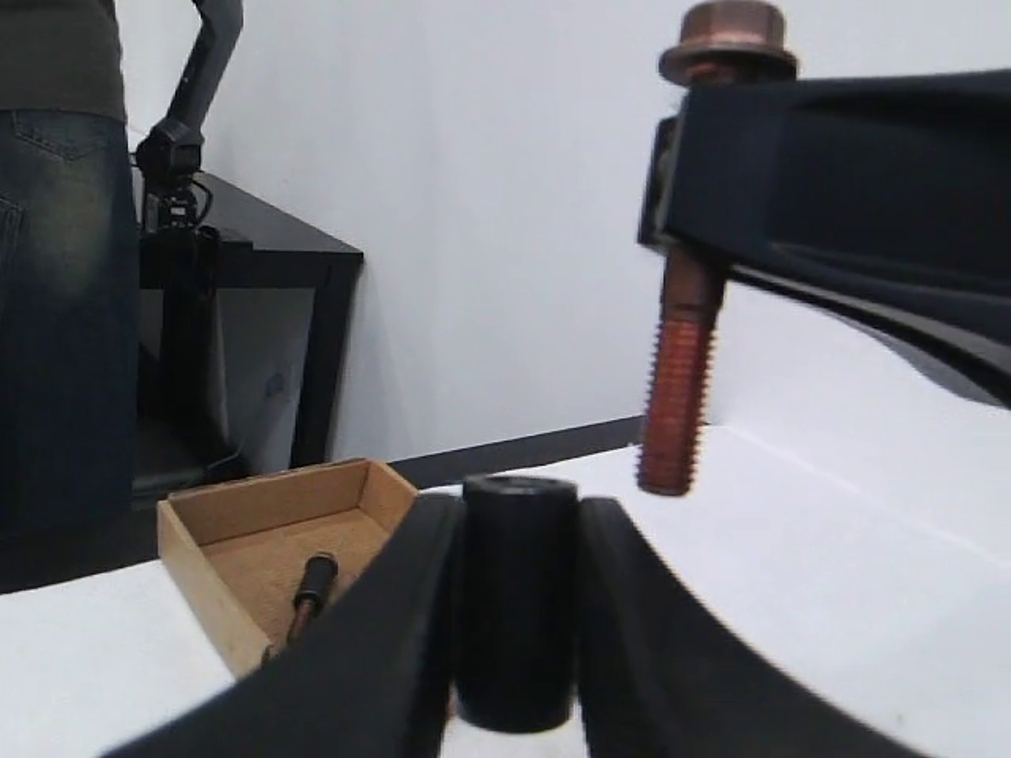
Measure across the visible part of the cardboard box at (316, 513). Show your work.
Actual size ≈ 16.3 cm
Edge pixels: (186, 599), (388, 467)
Size in the image = sqrt((388 - 186)^2 + (599 - 467)^2) = 241 px
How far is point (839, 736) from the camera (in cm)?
6.2
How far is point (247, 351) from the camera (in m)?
1.845
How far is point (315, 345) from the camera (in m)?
1.506
